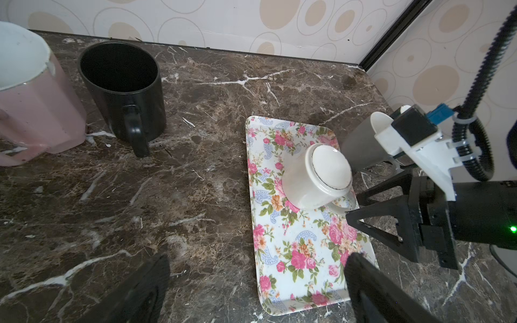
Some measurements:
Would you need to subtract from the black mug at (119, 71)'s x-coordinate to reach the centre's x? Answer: No
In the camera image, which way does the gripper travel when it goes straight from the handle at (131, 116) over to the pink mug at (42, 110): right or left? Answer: Left
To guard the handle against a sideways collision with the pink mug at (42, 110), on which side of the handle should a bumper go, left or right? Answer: Left
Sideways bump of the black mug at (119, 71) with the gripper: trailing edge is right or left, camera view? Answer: Right
